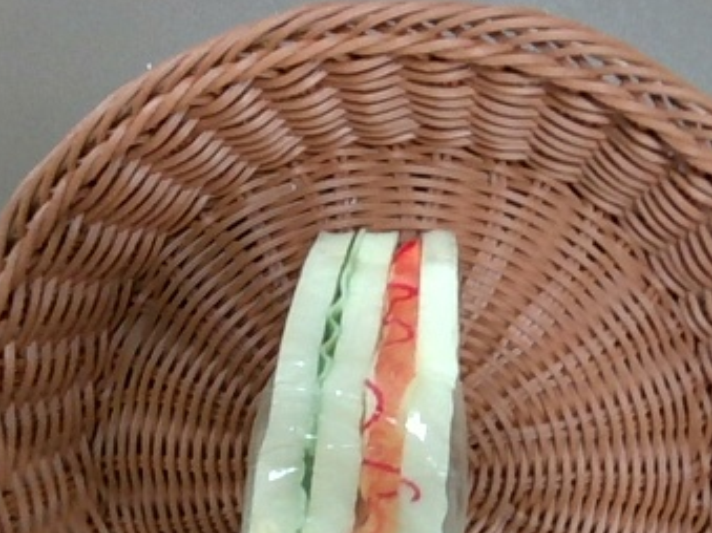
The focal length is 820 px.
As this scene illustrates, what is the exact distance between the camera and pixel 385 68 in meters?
0.24

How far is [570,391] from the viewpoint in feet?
0.91

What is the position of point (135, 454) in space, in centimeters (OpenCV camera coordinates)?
(-7.9, 6.8, 28.9)

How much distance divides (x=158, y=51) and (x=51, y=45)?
37mm

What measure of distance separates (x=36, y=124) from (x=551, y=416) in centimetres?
20.7

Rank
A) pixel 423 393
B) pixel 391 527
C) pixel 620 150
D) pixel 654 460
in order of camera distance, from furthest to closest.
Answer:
pixel 654 460, pixel 620 150, pixel 423 393, pixel 391 527

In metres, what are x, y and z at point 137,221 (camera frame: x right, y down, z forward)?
(-0.070, -0.014, 0.267)

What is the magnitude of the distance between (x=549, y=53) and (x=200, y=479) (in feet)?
0.60

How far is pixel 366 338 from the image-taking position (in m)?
0.23

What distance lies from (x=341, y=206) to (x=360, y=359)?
0.222 feet

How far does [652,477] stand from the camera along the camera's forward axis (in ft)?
0.91

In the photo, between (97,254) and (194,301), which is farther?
(194,301)

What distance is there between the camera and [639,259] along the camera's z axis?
10.85 inches

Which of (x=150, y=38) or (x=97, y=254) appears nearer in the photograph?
(x=97, y=254)

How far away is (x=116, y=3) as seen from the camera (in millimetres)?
287

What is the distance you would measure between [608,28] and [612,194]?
2.33 inches

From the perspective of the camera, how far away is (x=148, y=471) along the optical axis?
0.29 metres

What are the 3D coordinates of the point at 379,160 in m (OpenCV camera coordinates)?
(0.008, -0.035, 0.277)

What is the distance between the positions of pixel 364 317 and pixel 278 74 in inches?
2.89

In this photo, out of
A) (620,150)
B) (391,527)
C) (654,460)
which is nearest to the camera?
(391,527)

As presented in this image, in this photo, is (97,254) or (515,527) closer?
(97,254)

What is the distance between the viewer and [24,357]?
259 millimetres

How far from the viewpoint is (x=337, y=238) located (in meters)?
0.26
